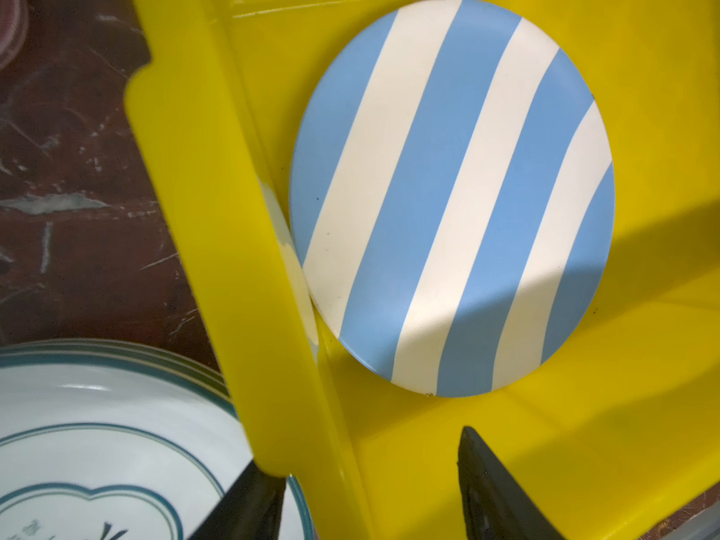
depth from camera for point [415, 272]
[1] 26.2 cm [2] 16.8 cm [3] 40.7 cm [4] 10.8 cm
Answer:
[2]
What's the camera depth reading for point [552, 440]?
[1] 13.5 cm [2] 19.9 cm [3] 29.4 cm [4] 9.1 cm
Answer:
[1]
Determine the distance from point [42, 503] to point [552, 440].
[1] 22.2 cm [2] 7.9 cm [3] 13.2 cm
Answer:
[1]
Give me the depth of point [275, 512].
[1] 12.7 cm [2] 8.4 cm
Answer:
[2]
